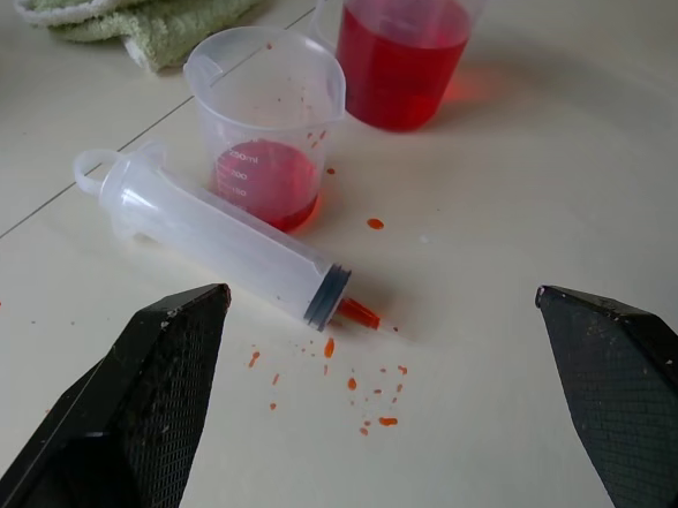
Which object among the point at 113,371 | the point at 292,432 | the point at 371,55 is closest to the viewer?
the point at 113,371

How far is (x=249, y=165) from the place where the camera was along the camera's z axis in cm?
23.9

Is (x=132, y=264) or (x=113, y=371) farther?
(x=132, y=264)

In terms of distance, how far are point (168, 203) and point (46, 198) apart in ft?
0.293

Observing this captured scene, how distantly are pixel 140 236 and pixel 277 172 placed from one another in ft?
0.295

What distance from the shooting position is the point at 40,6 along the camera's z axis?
12.32 inches

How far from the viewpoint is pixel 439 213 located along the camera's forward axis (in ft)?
0.993

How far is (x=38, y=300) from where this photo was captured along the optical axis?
234 mm

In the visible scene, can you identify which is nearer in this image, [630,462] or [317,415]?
[630,462]

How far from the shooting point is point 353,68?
0.311 m

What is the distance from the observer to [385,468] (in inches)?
8.40

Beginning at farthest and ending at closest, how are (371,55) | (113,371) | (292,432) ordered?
1. (371,55)
2. (292,432)
3. (113,371)

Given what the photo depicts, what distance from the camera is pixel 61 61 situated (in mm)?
324

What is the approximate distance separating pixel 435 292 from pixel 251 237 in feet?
0.365

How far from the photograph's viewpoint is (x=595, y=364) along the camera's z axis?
3.17 inches

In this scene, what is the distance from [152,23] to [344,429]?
300 millimetres

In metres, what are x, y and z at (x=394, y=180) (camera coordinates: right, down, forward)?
(0.038, -0.050, 0.313)

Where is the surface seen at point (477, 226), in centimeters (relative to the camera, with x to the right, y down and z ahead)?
(9.2, -1.8, 30.2)

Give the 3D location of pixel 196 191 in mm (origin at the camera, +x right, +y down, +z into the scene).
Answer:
(-74, -32, 239)

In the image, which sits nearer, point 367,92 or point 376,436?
point 376,436

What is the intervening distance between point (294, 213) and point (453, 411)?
0.140 meters

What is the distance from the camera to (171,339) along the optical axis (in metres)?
0.072

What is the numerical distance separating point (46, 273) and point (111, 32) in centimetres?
18.3
